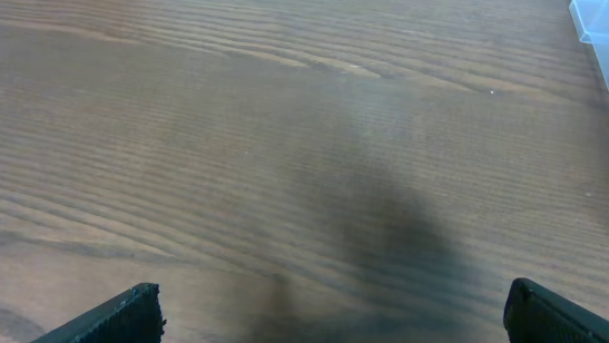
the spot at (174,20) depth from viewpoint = 36.3 cm.
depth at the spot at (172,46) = 33.9 cm.
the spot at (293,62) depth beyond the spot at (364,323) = 12.7 cm.
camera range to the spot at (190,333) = 19.2 cm.
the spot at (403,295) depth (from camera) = 19.5 cm.
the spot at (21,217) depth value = 24.1 cm.
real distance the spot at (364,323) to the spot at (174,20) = 33.0 cm.
